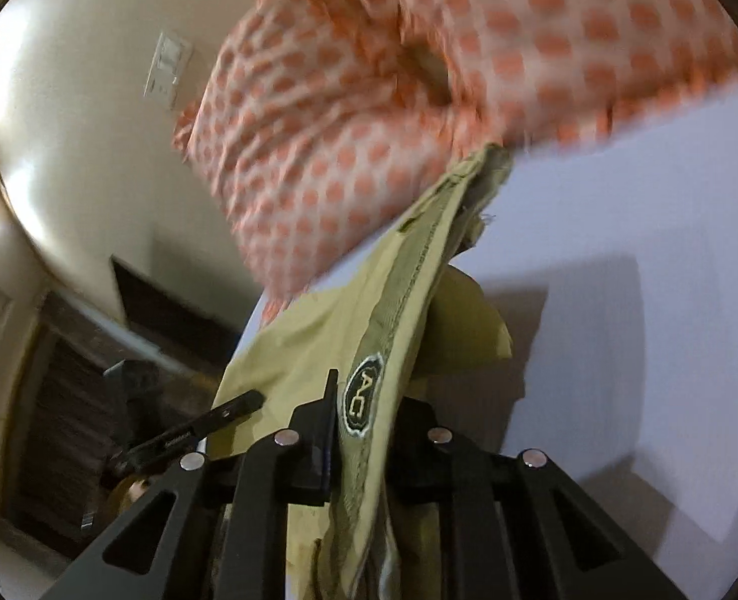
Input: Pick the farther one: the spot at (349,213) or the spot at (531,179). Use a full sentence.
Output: As for the spot at (349,213) and the spot at (531,179), the farther away is the spot at (349,213).
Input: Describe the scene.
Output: A black gripper is holding a piece of yellow-green fabric over a pale, flat surface. Pillows with a dotted pattern and ruffled edges lie behind it. A wall with a switch plate is visible at the upper left.
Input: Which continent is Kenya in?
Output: Kenya is in Africa.
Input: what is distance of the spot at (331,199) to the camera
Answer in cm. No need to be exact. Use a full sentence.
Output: From the viewpoint of this photo, the spot at (331,199) is 36 centimetres away.
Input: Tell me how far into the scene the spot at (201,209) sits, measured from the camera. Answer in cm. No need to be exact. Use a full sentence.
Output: The distance between the lens and the spot at (201,209) is 71 centimetres.
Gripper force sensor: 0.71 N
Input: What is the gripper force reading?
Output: 0.71 N
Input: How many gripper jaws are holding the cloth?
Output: Two gripper jaws are holding the cloth.
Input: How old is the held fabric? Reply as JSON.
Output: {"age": null, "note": "can't tell from the photo"}
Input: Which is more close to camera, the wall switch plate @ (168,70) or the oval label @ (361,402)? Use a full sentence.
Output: Of the two, the wall switch plate @ (168,70) and the oval label @ (361,402), the one nearest the camera is the oval label.
